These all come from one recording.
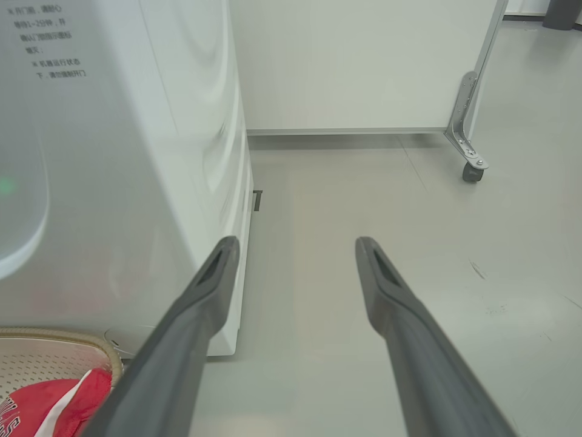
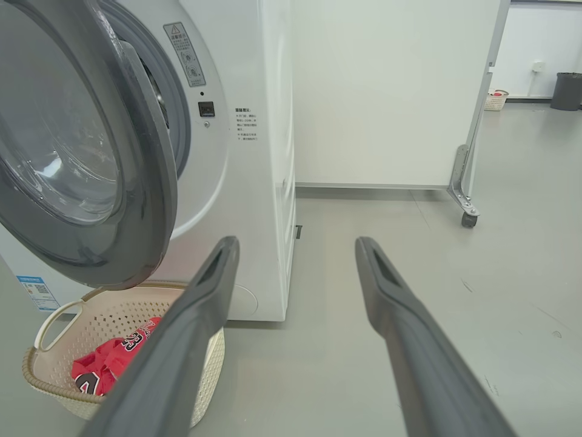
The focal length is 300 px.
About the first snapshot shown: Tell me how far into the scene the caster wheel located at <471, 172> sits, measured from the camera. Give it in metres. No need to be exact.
0.76m.
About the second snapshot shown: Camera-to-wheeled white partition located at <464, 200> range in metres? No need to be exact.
1.01m.
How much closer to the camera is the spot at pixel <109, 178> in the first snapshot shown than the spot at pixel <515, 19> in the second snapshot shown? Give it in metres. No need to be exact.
2.22m.
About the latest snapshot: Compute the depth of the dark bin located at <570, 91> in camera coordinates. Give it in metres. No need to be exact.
2.41m.
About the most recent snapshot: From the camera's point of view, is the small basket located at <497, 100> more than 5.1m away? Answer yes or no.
No.
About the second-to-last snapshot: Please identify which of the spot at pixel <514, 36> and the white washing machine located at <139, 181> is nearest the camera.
The white washing machine located at <139, 181>.
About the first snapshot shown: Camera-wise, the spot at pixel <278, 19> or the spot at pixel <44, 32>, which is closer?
The spot at pixel <44, 32>.
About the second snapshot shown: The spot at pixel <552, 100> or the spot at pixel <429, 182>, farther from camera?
The spot at pixel <552, 100>.
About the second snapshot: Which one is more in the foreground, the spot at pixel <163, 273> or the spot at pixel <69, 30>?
The spot at pixel <69, 30>.
